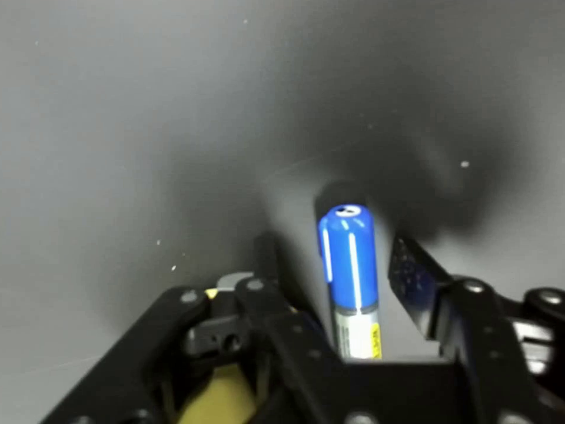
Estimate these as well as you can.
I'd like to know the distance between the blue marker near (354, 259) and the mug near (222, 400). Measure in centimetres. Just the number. 7.5
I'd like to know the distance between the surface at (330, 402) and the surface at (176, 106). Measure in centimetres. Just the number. 12.2
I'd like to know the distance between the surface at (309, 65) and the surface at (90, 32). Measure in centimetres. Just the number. 7.9
